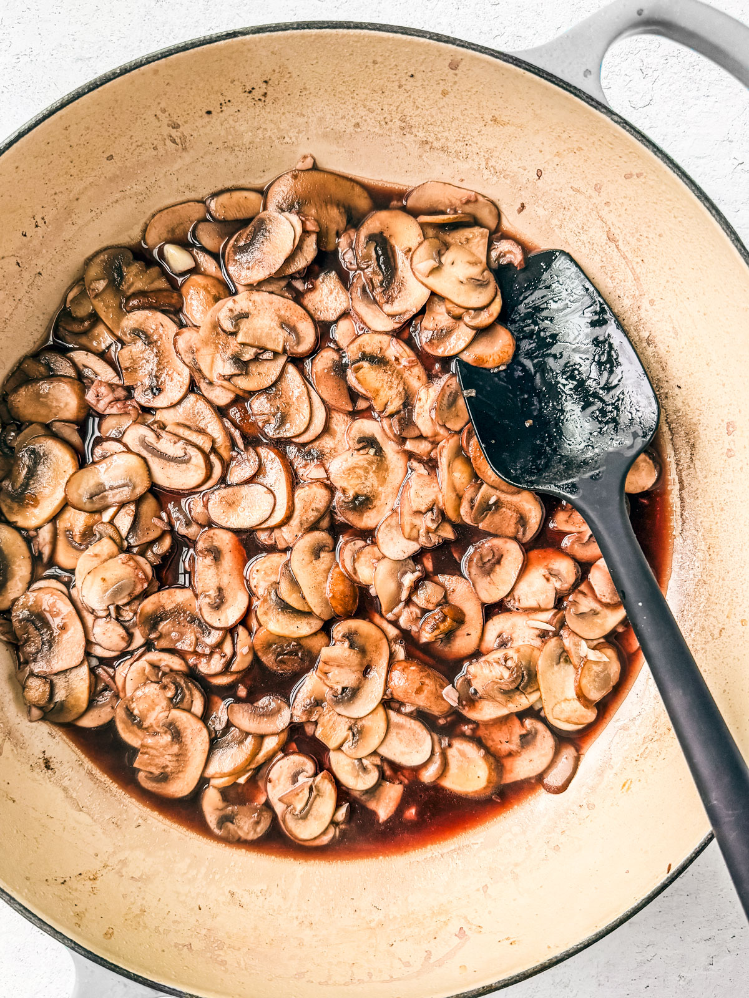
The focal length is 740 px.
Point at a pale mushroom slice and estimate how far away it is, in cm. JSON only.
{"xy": [367, 475], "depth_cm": 24.0}
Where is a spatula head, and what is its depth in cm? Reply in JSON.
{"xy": [560, 383], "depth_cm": 23.6}
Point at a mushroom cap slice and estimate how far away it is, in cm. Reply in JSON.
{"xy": [321, 201], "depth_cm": 24.6}
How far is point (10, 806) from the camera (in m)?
0.245
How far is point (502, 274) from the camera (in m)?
0.247
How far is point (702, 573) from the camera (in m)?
0.255
